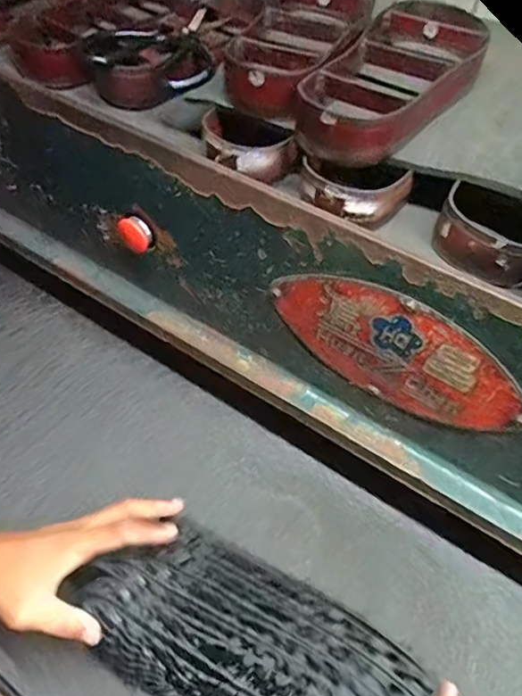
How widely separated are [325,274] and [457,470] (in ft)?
0.788

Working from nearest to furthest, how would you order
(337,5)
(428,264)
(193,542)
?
1. (428,264)
2. (193,542)
3. (337,5)

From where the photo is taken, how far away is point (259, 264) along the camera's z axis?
1.505 feet

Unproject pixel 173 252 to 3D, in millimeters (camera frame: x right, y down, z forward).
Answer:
(-91, -100, 522)

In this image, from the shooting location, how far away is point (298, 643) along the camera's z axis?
0.398m

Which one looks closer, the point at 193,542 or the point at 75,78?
the point at 193,542

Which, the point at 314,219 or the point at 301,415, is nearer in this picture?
the point at 314,219

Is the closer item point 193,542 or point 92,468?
point 193,542

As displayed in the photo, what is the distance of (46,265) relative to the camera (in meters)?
0.650

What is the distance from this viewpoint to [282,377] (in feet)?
1.781

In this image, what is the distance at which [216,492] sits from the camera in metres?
0.568

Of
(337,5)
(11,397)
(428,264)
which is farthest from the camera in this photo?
(11,397)

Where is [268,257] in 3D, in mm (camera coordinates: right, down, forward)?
(6, -81, 447)

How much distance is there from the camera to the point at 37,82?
49.6cm

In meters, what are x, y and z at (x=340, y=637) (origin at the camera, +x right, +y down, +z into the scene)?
(0.063, 0.228, 0.399)

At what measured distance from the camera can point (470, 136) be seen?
1.353 ft

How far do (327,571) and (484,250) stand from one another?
1.176 ft

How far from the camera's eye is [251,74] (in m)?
0.393

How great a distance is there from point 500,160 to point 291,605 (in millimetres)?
397

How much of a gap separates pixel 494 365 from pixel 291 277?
0.584 feet

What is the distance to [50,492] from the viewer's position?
1.807ft

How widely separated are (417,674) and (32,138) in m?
0.609

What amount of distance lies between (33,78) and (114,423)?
37.9 cm
